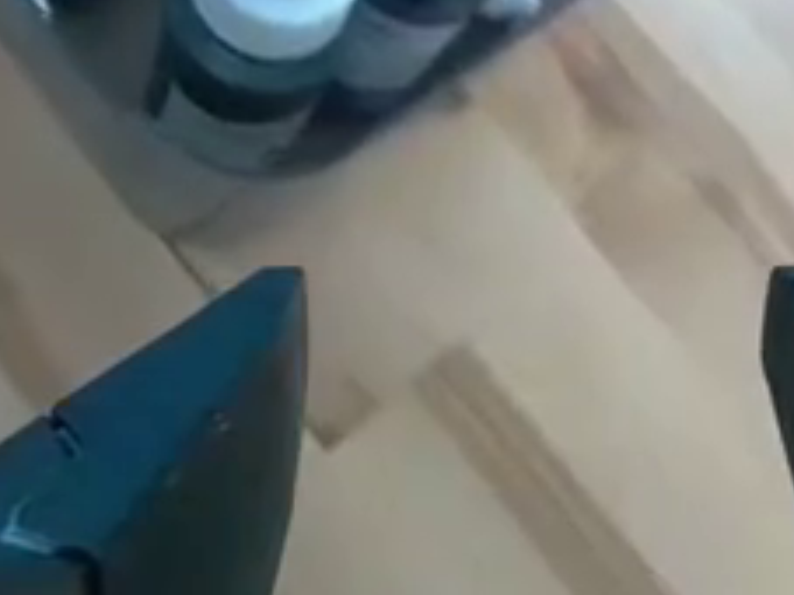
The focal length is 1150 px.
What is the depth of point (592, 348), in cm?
28.8
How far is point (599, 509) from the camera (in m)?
0.275
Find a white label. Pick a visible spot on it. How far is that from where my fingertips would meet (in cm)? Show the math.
Where the fingertips would meet: at (568, 335), depth ≈ 10.9 cm
White label: at (225, 141), depth ≈ 21.9 cm
Forward = object depth − fingertip depth = 21.9 − 10.9 = 11.0 cm
Right of the fingertips ≈ -5.5 cm
Down from the fingertips ≈ -1.8 cm
Total distance = √(forward² + right² + down²) = √(11.0² + (-5.5)² + (-1.8)²) = 12.4 cm
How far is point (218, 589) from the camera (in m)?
0.078
